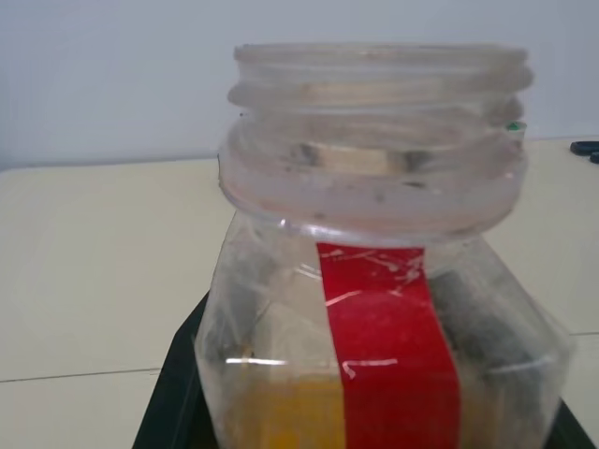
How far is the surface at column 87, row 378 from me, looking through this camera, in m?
Looks like 0.241 metres.

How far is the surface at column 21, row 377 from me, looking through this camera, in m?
Looks like 0.244 metres.

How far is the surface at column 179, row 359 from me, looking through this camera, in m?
Looks like 0.072 metres.

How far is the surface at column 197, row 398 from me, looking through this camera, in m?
Looks like 0.061 metres.

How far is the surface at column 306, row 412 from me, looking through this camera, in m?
Looks like 0.068 metres.

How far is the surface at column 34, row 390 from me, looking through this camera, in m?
Looks like 0.235 metres.

